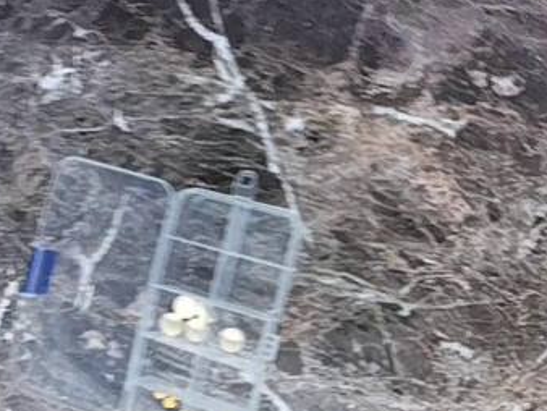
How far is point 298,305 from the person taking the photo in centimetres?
26.7

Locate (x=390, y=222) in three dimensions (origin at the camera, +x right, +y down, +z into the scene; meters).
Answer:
(0.056, 0.008, 0.261)

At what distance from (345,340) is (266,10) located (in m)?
0.180

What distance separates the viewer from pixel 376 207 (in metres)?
0.264

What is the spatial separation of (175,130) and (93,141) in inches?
2.11

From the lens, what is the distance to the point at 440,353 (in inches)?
9.66

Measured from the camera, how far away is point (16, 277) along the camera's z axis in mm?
312

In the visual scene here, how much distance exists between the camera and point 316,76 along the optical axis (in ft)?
0.924

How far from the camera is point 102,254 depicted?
298 millimetres

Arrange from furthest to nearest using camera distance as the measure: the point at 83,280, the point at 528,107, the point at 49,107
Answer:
the point at 49,107 → the point at 83,280 → the point at 528,107

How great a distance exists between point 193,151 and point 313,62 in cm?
7.9

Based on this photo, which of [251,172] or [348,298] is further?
[251,172]

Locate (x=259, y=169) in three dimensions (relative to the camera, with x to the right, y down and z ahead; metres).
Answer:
(-0.007, -0.018, 0.282)

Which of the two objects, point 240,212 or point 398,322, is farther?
point 240,212

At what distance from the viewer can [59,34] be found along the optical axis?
1.087 feet

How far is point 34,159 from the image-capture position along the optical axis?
0.321 m

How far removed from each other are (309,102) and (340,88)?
0.017m

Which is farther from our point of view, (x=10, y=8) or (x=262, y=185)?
(x=10, y=8)

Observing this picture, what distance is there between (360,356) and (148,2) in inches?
9.27

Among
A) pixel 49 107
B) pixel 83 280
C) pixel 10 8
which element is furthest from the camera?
pixel 10 8

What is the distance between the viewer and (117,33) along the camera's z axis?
1.046 feet

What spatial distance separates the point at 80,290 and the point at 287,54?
173 millimetres

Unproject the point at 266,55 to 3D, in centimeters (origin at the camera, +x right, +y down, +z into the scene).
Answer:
(-0.4, -8.0, 29.1)
